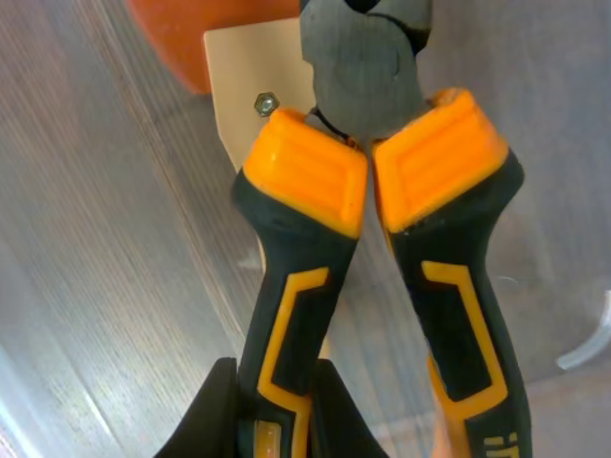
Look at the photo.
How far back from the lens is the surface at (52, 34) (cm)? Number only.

14.4

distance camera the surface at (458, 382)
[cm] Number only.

7.6

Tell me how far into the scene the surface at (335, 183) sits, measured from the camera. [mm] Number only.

70

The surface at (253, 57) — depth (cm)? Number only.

12.5

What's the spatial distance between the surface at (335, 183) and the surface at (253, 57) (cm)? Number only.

7.4

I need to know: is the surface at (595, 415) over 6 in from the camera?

yes

